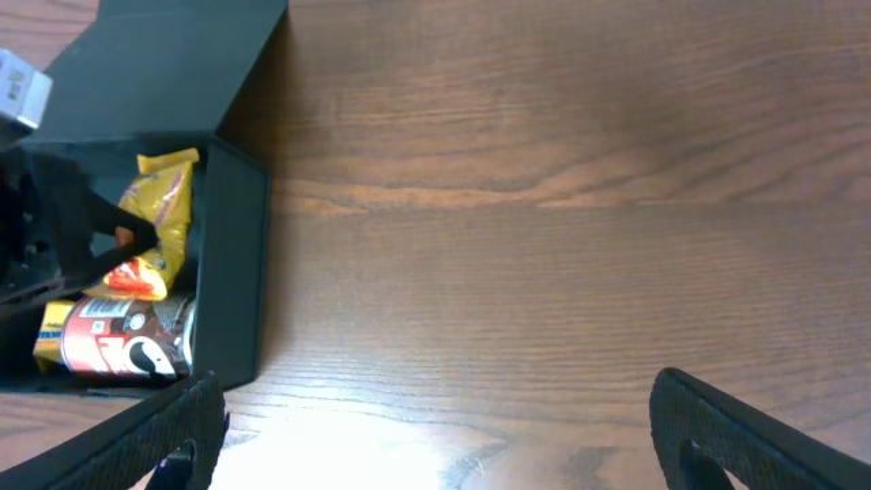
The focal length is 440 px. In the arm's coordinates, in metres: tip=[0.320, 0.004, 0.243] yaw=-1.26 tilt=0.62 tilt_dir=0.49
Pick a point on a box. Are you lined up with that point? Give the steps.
Box: pixel (150, 74)
Spot straight below the gripper: (474, 347)
Gap right in the picture ≈ -0.261 m
Gap up in the picture ≈ 0.217 m
Picture right, in the arm's axes = (cos(yaw), sin(yaw)) = (cos(-1.26), sin(-1.26)) = (0.306, -0.952)
Picture up, in the arm's axes = (-sin(yaw), cos(yaw)) = (0.952, 0.306)
Move = gap right × picture right + gap up × picture up = -0.261 × (0.306, -0.952) + 0.217 × (0.952, 0.306) = (0.127, 0.315) m
Target = tip + move = (0.320, 0.004) + (0.127, 0.315) = (0.447, 0.319) m
Distance to move = √(0.127² + 0.315²) = 0.340 m
Lined up (within 0.02 m)? 0.340 ≥ 0.02, so no
